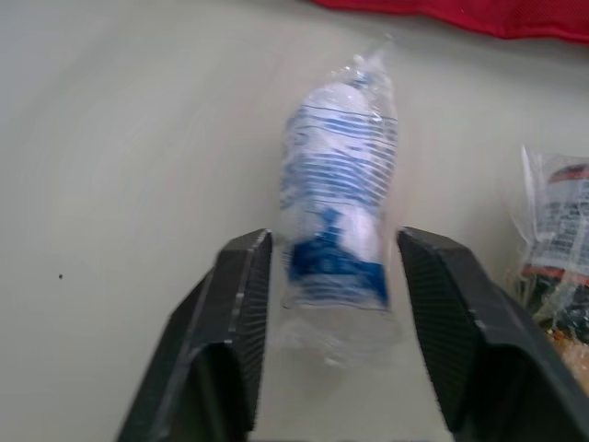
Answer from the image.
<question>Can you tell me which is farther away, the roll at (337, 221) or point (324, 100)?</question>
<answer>point (324, 100)</answer>
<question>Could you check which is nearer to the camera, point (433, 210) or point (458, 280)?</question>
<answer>point (458, 280)</answer>
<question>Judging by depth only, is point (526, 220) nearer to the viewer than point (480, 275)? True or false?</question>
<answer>false</answer>
